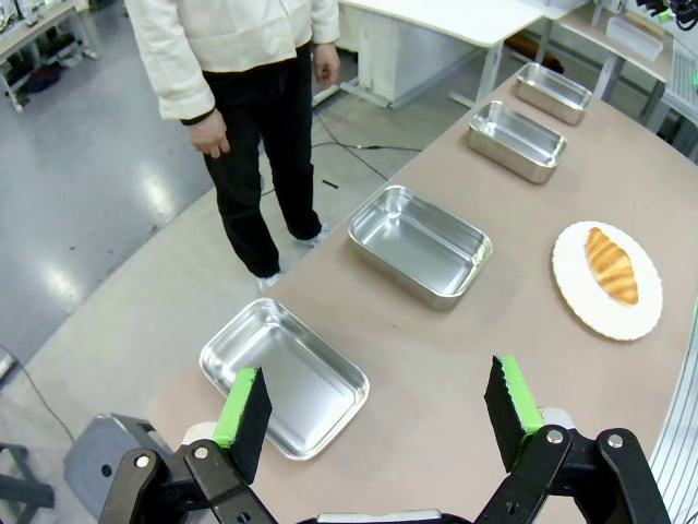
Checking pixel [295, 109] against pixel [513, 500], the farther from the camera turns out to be pixel [295, 109].
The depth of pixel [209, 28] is 62.6 cm.
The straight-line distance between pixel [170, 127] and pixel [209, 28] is 185.2 cm.
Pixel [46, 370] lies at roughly 138.5 cm from the camera.
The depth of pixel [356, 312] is 53.3 cm.
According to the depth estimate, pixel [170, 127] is 221.1 cm from the camera.
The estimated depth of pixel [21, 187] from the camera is 201.3 cm.
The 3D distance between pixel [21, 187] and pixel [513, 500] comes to 306.6 cm.
